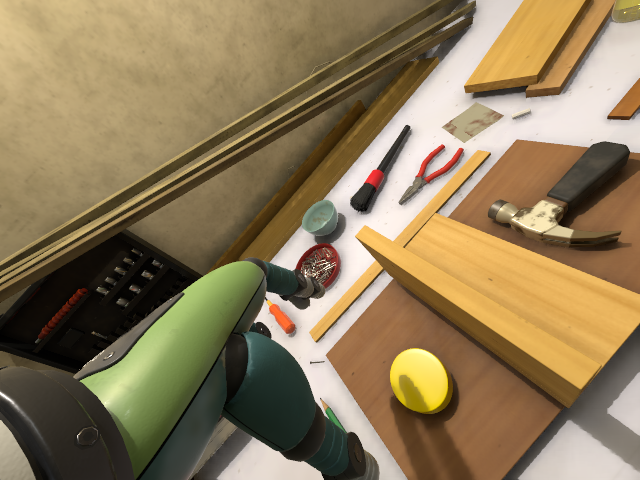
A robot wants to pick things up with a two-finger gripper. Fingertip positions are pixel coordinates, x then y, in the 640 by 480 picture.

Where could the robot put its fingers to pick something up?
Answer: [[418, 344], [426, 423]]

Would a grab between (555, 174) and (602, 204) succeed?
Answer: Yes

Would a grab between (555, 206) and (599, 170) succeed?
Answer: No

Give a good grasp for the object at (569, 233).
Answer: [[547, 189], [630, 242]]

